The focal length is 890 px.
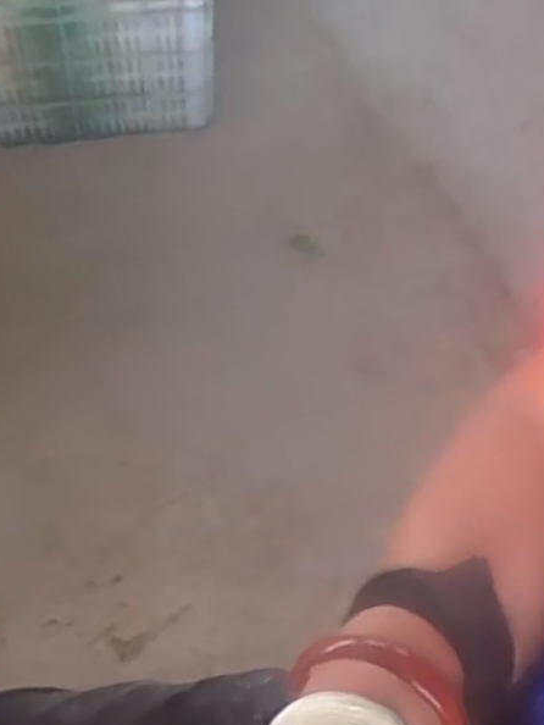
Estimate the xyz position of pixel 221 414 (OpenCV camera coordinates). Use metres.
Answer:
(-0.067, 0.070, 1.185)

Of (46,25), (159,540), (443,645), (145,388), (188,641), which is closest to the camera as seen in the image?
(443,645)

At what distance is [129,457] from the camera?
111.5 cm

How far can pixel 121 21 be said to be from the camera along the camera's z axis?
62.20 inches

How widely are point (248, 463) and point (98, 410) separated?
8.01 inches

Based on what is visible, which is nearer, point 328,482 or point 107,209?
point 328,482

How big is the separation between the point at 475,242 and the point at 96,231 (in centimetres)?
59.4

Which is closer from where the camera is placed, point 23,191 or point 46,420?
point 46,420

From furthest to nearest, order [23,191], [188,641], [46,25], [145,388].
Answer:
[46,25]
[23,191]
[145,388]
[188,641]

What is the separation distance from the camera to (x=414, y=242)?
1395 millimetres

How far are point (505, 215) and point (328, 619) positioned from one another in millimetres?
780

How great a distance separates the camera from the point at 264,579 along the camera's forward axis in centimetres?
101.2

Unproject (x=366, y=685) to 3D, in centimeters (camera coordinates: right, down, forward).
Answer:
(3.2, 10.9, 29.1)

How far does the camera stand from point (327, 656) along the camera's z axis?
0.300 metres

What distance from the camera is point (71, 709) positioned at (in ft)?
1.360

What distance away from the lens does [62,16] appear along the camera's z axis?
5.074 feet

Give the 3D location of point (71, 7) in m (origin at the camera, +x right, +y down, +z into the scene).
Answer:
(-0.329, -0.580, 1.537)

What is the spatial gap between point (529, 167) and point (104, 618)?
3.394 ft

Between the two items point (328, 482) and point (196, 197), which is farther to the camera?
point (196, 197)

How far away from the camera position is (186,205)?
1473mm

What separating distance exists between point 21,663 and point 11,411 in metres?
0.341

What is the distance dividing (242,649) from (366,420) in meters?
0.385

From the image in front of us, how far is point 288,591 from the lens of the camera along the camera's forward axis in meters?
0.996
